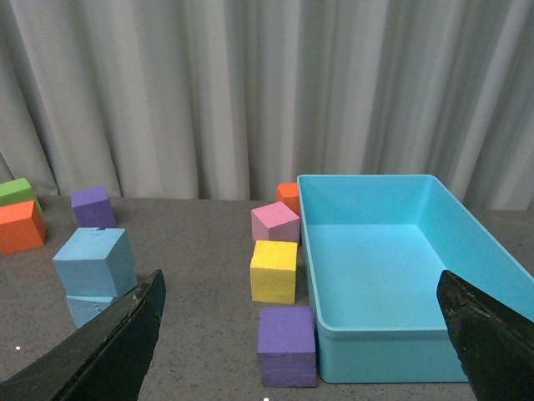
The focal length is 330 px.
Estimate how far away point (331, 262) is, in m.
0.531
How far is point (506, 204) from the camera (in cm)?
68.4
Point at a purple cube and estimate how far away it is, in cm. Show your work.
Pixel: (286, 338)
Edges: (258, 348), (314, 345)
Size in pixels = sqrt((314 - 258)^2 + (348 - 345)^2) = 56 px
Physical size ≈ 5.7 cm
Depth = focal length * physical size / size in pixels = 330 * 5.7 / 56 = 33.6 cm
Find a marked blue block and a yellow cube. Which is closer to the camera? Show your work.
Marked blue block: at (95, 262), depth ≈ 37.5 cm
Yellow cube: at (273, 263), depth ≈ 43.5 cm
Depths: 37.5 < 43.5
Closer: marked blue block
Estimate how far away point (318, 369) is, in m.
0.366
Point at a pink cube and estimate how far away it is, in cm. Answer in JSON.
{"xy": [275, 223], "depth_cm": 52.2}
